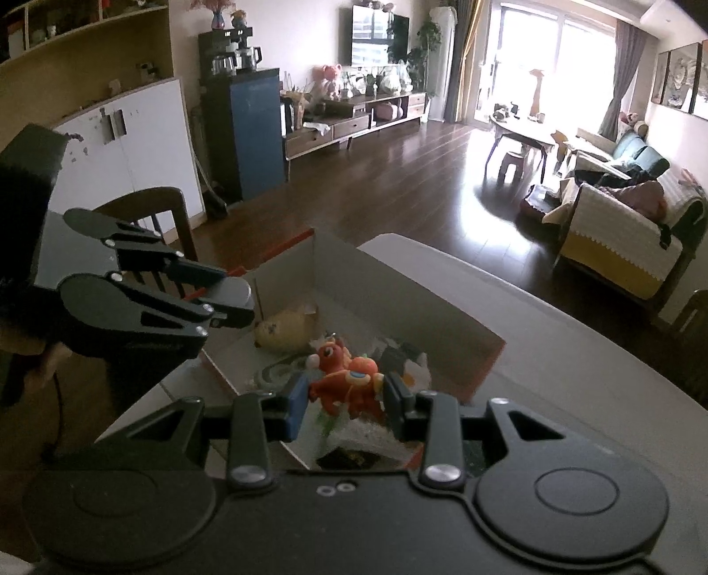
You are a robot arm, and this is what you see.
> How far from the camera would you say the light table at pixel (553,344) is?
43.0 cm.
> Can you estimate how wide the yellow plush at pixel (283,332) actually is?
5.1 cm.
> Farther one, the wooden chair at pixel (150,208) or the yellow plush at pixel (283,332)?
The wooden chair.
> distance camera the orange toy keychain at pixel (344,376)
13.3 cm.
